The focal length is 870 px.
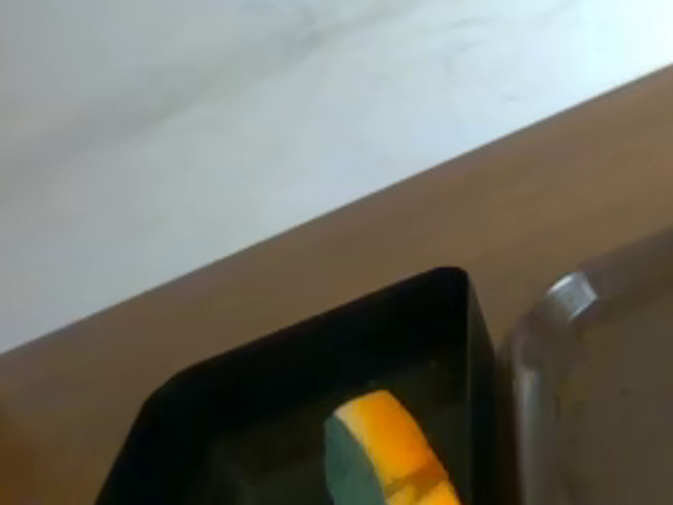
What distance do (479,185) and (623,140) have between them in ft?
0.329

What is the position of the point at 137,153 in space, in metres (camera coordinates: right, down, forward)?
(-0.139, -0.072, 0.660)

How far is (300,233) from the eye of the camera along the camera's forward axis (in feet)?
2.154

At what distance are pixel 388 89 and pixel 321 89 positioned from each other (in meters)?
0.046

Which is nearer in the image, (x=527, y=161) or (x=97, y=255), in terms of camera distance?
(x=527, y=161)

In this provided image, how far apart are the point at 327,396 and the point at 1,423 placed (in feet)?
1.005

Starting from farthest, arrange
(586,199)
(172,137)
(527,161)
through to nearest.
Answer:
(172,137)
(527,161)
(586,199)

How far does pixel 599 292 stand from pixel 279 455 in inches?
6.91

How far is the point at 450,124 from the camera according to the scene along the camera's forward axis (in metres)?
0.613

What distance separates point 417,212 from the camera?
582mm

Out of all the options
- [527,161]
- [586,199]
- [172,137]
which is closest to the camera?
[586,199]

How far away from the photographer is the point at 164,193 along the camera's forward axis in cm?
67.5

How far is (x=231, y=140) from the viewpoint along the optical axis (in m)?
0.643

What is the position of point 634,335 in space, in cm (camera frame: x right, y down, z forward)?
(13.0, 3.6, 36.5)

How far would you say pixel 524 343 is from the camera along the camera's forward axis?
392mm

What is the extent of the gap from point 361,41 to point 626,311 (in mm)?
292

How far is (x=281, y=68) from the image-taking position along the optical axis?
609 mm

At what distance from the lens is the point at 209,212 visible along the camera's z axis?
0.678m

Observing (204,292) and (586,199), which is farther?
(204,292)

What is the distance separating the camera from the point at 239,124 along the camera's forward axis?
0.636 m

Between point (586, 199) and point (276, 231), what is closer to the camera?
point (586, 199)

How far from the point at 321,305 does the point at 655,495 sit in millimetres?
284

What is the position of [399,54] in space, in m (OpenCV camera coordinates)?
(0.044, -0.135, 0.592)
